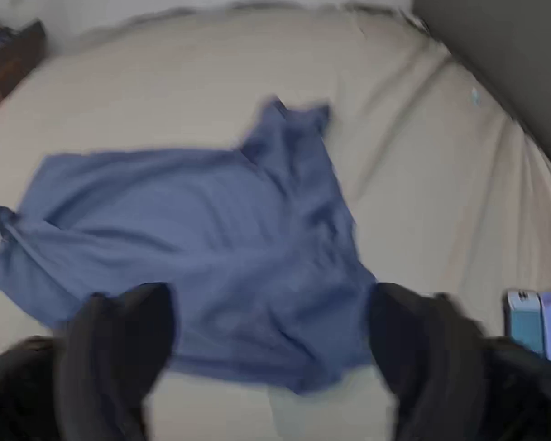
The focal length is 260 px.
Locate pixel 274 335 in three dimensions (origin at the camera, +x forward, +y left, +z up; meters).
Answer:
(0.259, 0.001, -0.123)

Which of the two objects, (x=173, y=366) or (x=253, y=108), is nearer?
(x=173, y=366)

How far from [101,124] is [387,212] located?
23.82 inches

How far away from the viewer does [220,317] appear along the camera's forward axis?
0.895 feet

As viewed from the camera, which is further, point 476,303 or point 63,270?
point 63,270

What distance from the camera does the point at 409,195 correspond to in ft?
1.162

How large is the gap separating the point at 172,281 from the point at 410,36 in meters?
1.133

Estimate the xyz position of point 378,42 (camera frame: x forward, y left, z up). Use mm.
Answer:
(682, -360, 587)

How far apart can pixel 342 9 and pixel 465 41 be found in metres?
0.665

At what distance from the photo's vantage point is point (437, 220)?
0.329 m

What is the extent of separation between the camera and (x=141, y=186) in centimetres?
36.9

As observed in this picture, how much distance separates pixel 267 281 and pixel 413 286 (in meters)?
0.176

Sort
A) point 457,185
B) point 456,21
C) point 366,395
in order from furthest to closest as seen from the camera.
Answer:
point 456,21 > point 457,185 > point 366,395

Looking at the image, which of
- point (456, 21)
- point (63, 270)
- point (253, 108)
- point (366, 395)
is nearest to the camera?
point (366, 395)

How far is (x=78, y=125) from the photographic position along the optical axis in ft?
1.570

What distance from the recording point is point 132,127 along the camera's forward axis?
0.458 m

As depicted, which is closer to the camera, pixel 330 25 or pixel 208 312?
pixel 208 312

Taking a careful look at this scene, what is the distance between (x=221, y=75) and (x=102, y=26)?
48.68 inches

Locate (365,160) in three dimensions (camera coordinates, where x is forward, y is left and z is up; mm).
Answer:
(393, -147, 94)

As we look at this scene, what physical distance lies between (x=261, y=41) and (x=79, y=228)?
2.391 ft

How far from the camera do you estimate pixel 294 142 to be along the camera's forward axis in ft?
1.304

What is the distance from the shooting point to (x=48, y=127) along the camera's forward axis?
1.599 feet

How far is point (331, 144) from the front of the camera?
0.412 meters
